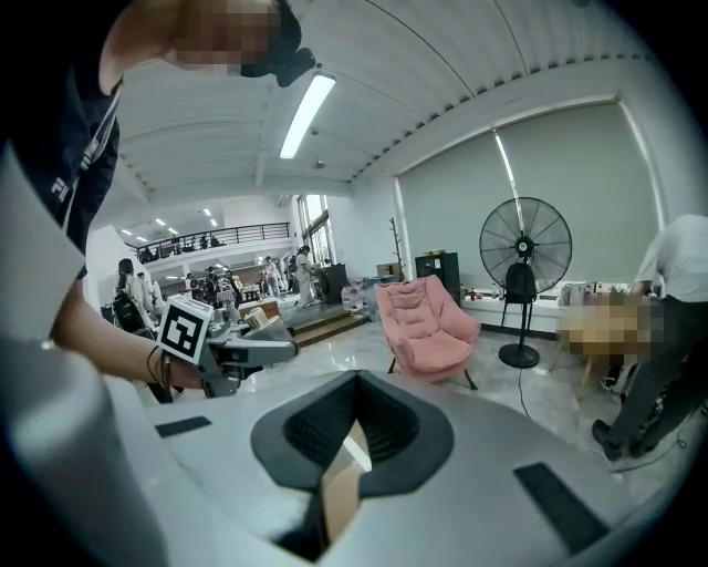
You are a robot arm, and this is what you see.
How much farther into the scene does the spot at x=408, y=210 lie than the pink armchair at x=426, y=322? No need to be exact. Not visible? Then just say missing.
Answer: 1.3 m
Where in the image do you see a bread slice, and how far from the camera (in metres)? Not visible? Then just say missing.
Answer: missing
